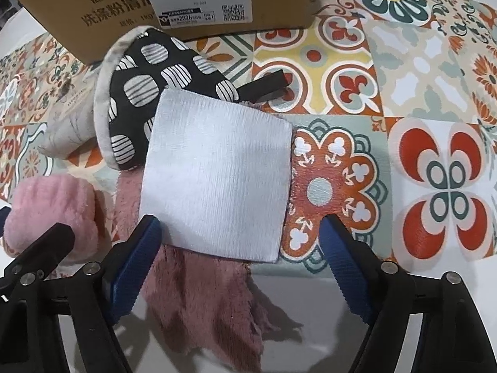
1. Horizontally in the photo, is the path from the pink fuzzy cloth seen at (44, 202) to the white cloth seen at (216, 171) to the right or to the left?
right
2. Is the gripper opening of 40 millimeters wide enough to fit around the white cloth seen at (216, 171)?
No
